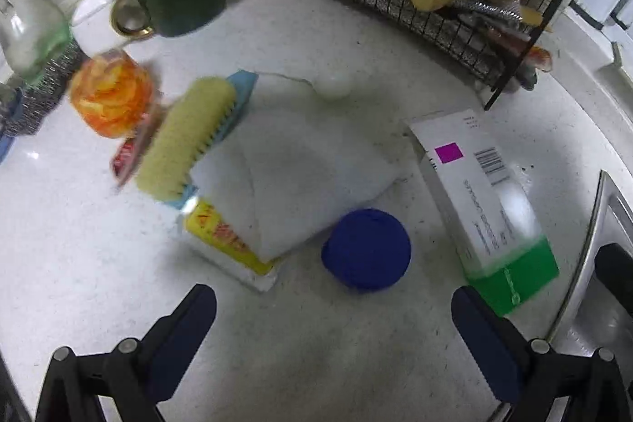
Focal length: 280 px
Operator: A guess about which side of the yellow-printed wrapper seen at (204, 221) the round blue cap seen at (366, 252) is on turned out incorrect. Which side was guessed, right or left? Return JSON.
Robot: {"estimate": "left"}
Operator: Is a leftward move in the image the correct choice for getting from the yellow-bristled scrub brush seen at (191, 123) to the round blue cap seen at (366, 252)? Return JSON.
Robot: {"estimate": "no"}
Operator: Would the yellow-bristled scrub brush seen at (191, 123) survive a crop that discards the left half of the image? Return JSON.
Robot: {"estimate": "no"}
